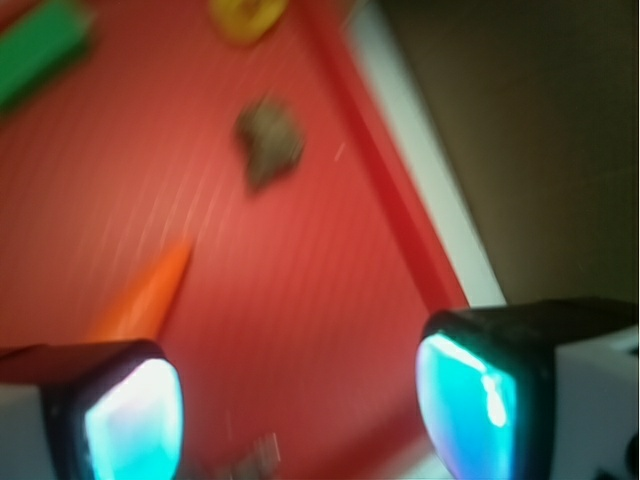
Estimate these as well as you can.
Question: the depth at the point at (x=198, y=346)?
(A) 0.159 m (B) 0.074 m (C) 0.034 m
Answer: A

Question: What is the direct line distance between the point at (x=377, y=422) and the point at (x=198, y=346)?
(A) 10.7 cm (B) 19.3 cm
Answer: A

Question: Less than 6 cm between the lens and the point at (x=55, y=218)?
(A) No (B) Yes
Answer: A

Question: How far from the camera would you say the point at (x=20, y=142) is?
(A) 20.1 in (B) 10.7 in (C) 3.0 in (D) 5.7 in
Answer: D

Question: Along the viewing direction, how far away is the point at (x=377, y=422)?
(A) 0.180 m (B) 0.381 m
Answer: A

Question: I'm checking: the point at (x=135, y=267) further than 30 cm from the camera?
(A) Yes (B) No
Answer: B

